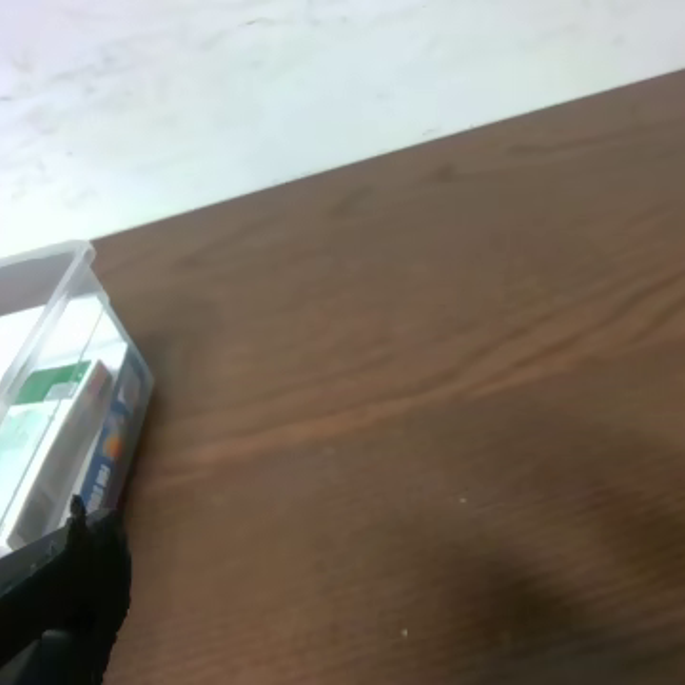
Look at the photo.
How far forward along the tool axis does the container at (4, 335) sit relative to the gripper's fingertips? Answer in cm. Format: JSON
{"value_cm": 26.9}
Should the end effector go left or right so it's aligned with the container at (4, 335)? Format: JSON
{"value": "left"}
